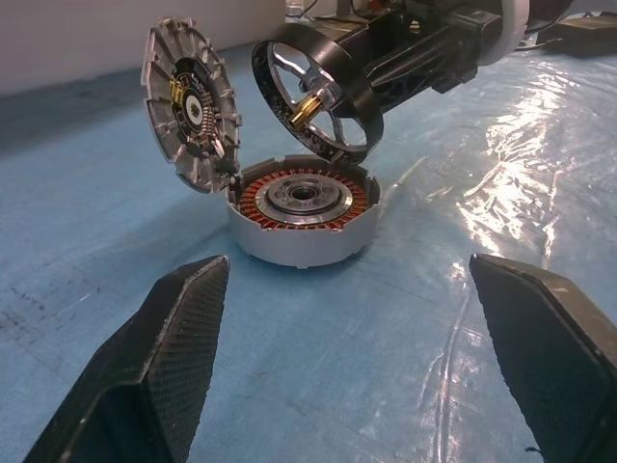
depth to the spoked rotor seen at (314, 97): 20.6 centimeters
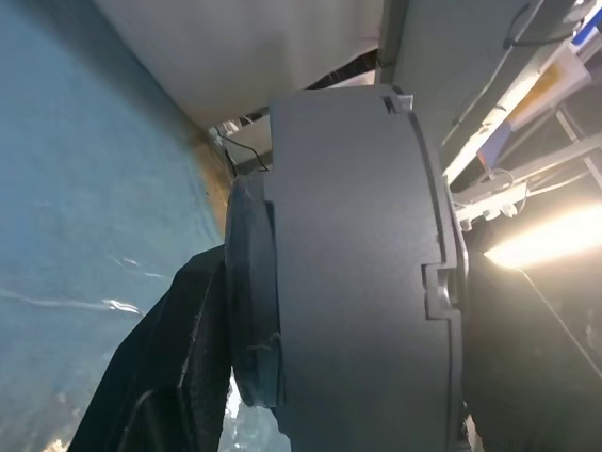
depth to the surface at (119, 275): 29.8 centimeters
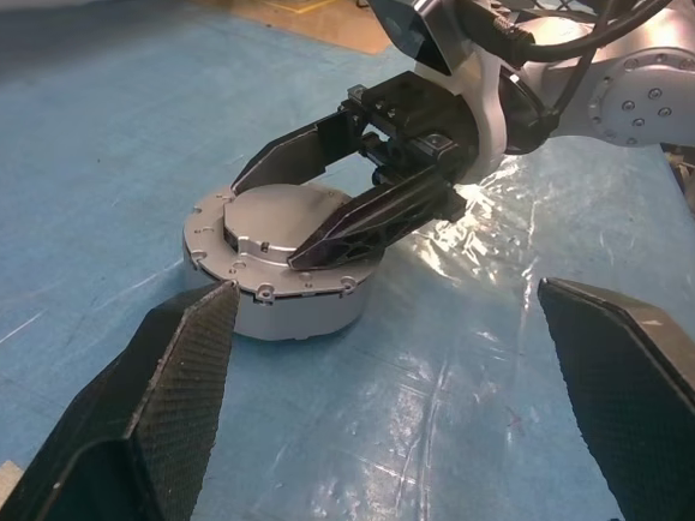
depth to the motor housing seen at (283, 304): 18.9 centimeters
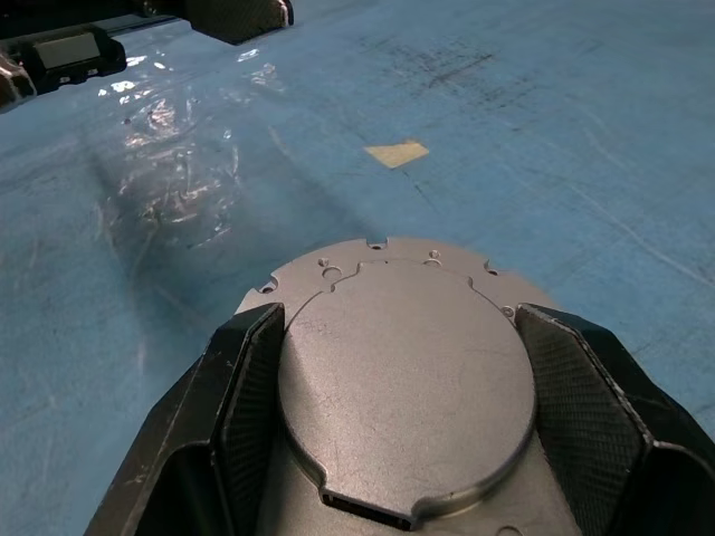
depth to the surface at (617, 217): 17.7 centimeters
